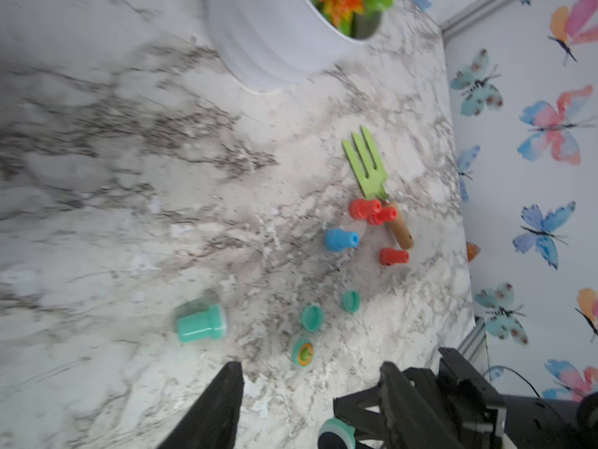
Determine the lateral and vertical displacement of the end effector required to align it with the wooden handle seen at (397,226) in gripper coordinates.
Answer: Shift 14.0 cm to the right and 8.5 cm down.
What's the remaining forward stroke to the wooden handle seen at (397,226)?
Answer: 28.6 cm ahead.
